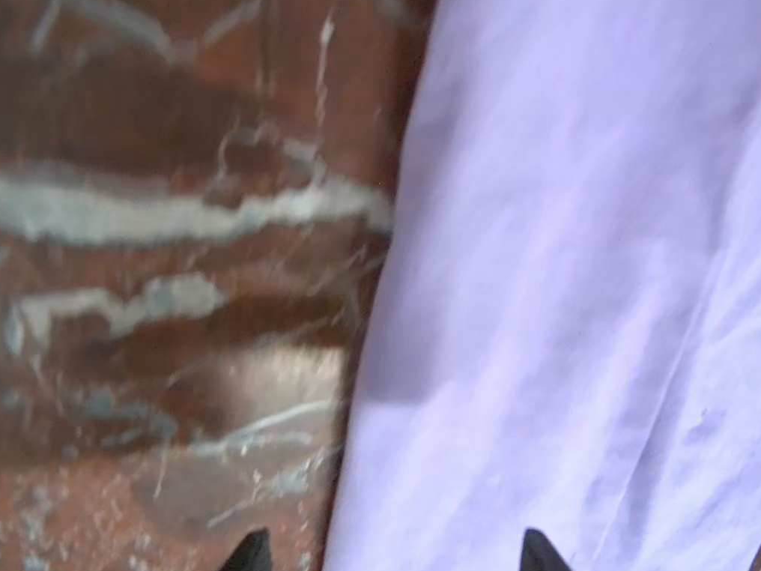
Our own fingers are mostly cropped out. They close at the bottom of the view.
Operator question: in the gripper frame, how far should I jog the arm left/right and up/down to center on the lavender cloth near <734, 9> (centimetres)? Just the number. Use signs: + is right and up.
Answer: (+7.6, +8.7)
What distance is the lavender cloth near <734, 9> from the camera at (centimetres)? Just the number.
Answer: 11.0
